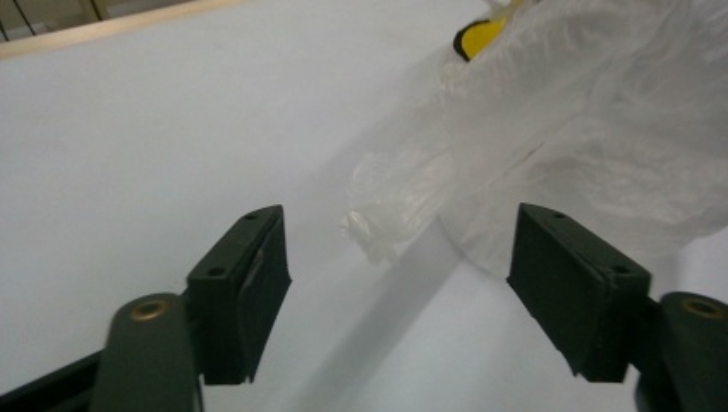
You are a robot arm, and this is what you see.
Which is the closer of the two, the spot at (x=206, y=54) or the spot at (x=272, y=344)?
The spot at (x=272, y=344) sits closer.
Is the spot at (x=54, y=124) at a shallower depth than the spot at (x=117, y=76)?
yep
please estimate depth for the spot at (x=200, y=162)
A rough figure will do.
I'd estimate 9 in.
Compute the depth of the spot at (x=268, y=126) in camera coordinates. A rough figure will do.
I'd say 10 in.
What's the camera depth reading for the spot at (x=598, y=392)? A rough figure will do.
About 7 in from the camera.
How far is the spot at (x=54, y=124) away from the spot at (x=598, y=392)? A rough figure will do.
About 13 in, straight-line.
